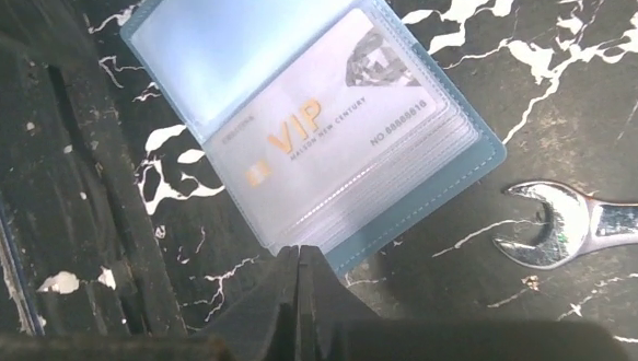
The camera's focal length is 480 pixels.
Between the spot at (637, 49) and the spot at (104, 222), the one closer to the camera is the spot at (637, 49).
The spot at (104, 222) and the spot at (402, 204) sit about 16 centimetres from each other.
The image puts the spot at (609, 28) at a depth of 18 centimetres.
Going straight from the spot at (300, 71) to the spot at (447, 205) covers 8 centimetres.
